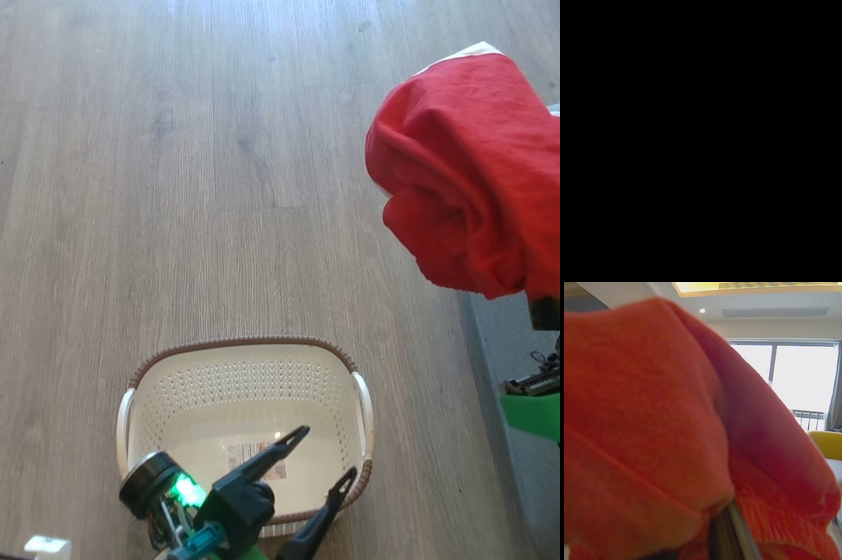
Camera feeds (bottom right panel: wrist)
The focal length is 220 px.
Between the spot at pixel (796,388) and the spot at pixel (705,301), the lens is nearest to the spot at pixel (705,301).
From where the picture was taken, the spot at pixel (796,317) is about 11.4 feet away.
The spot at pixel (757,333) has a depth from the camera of 11.8 feet.
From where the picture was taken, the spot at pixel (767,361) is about 12.4 feet away.
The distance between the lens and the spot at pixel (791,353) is 12.1 feet.
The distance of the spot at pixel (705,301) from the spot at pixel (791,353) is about 5.3 feet.
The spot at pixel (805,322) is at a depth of 11.3 feet.
